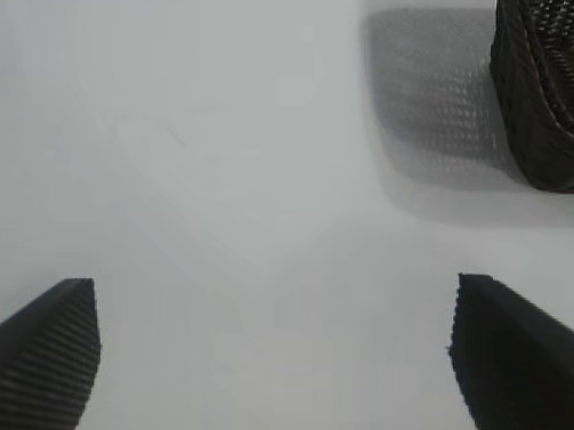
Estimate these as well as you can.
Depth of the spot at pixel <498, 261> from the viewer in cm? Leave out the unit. 38.5
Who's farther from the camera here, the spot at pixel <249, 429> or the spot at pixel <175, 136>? spot at pixel <175, 136>
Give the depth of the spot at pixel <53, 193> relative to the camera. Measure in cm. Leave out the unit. 39.5
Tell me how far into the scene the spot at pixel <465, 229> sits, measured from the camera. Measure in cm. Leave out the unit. 39.6
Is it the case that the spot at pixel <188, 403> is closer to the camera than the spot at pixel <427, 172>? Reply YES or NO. YES
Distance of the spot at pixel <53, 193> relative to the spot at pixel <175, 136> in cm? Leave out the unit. 9.2
